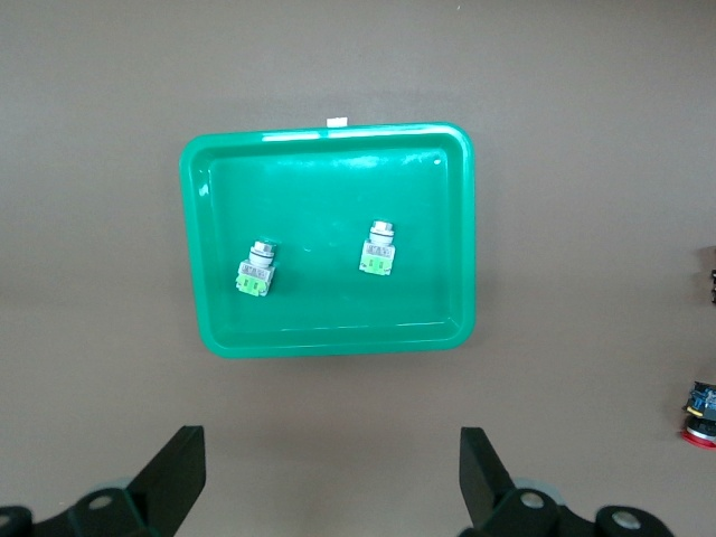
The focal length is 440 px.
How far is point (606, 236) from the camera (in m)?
0.528
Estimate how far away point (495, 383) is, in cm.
56.5
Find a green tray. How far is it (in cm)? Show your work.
Position in the image: (307, 190)
Edges: (189, 247), (474, 234)
Span in the image = √((474 − 189)² + (247 − 234)²) = 285 px
Real span ≈ 32.9 cm
Depth = focal length × real span ÷ span in the image = 440 × 32.9 ÷ 285 = 50.8 cm
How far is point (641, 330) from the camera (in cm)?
55.0
